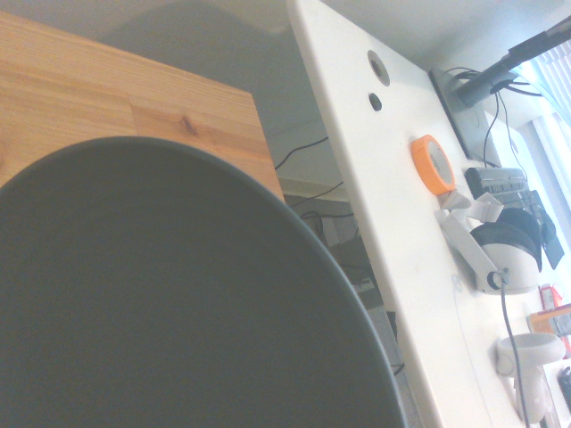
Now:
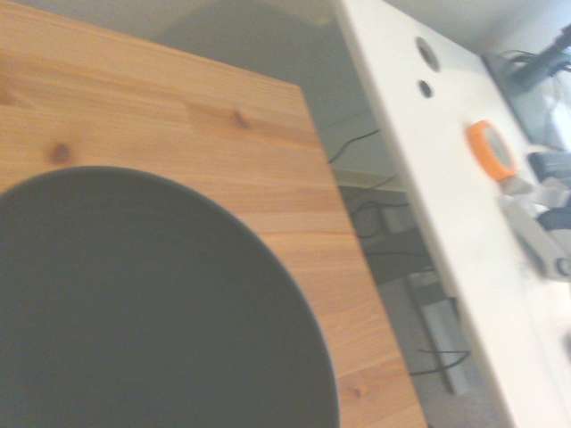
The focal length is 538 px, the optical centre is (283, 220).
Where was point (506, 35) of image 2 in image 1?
[452, 51]
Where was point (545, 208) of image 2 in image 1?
[479, 222]
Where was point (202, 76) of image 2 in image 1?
[150, 78]
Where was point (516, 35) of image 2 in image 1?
[461, 51]
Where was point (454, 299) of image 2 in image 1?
[393, 313]
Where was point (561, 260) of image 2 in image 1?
[492, 274]
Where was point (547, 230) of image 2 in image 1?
[480, 244]
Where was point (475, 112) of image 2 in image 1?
[419, 127]
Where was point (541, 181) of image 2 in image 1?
[476, 196]
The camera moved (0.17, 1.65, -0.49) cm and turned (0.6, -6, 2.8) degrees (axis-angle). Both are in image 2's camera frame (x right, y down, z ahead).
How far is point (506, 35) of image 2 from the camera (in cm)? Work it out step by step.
Match in image 1: (452, 51)
Lens distortion: small
With the camera's turn undone = (452, 51) rotated by (-0.6, 6, -2.8) degrees = (507, 41)
Disparity in y = 41 - 35 = 6 px, too small to triangulate
Estimated depth ≈ 129.8 cm
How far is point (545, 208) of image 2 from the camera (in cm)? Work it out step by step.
Match in image 1: (479, 222)
Lens distortion: small
With the camera's turn undone = (479, 222) rotated by (-0.6, 6, -2.8) degrees = (546, 216)
Disparity in y = 216 - 208 = 8 px, too small to triangulate
Estimated depth ≈ 94.0 cm
